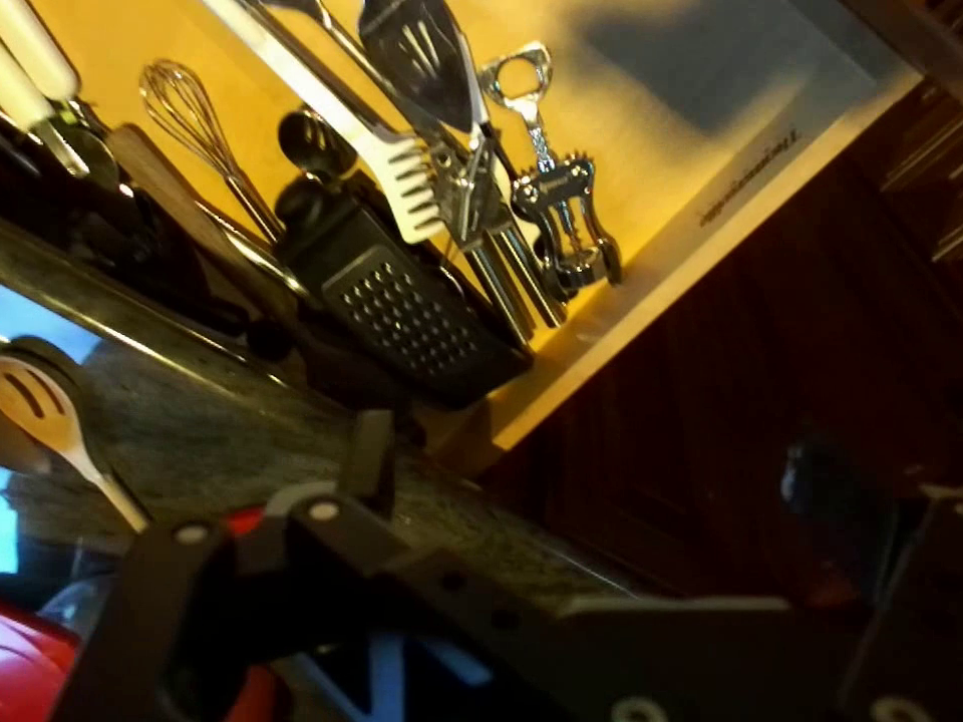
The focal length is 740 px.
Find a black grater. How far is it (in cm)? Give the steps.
Position in the image: (423, 327)
Edge pixels: (287, 189), (490, 392)
Apparent size = √((490 − 287)² + (392 − 189)²) = 287 px
Actual size ≈ 23.1 cm
Depth = focal length × actual size / apparent size = 740 × 23.1 / 287 = 59.6 cm
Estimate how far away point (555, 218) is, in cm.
54.4
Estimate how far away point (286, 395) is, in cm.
50.6
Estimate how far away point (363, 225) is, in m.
0.53
